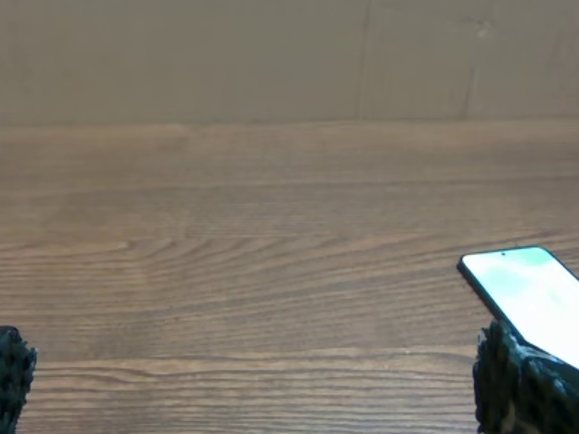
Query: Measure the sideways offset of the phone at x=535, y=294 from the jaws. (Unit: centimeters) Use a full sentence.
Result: The arm's lateral step to align the jaws with the phone at x=535, y=294 is 19.6 centimeters to the right.
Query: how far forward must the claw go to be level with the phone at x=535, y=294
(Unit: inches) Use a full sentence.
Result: Looking down the gripper's axis, the fingertips are behind the phone at x=535, y=294 by 7.7 inches.
